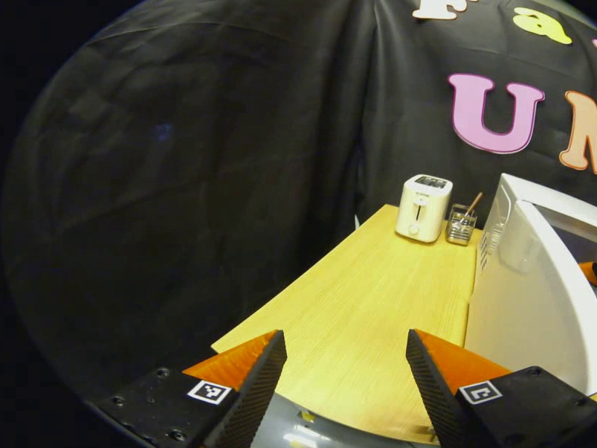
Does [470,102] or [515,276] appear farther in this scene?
[470,102]

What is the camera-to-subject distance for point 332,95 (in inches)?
24.31

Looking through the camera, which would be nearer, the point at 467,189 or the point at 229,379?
the point at 229,379

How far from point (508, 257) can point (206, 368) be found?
34.7 cm

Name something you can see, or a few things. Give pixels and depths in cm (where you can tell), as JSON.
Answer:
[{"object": "wooden table", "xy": [356, 315], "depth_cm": 34.7}, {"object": "white microwave", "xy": [527, 308], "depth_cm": 12.5}, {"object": "clear glass cup", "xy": [461, 225]}, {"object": "white toaster", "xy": [424, 208], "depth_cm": 52.8}]

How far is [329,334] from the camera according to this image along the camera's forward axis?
31.4 centimetres

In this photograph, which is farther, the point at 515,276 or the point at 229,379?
the point at 515,276

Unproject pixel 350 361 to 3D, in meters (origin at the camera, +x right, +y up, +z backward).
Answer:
(0.060, -0.211, -0.266)

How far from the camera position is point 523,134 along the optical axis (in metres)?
0.418

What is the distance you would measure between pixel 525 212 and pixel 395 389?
315 mm

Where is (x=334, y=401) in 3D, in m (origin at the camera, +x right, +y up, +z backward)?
(0.027, -0.242, -0.208)

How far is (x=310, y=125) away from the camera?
0.544 meters

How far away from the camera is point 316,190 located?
72.7 centimetres

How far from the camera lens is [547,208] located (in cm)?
20.1

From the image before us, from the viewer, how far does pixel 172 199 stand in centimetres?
35.8

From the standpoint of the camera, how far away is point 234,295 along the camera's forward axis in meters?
0.497

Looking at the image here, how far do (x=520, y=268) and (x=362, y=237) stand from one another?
17.09 inches

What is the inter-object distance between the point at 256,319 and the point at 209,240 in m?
0.186
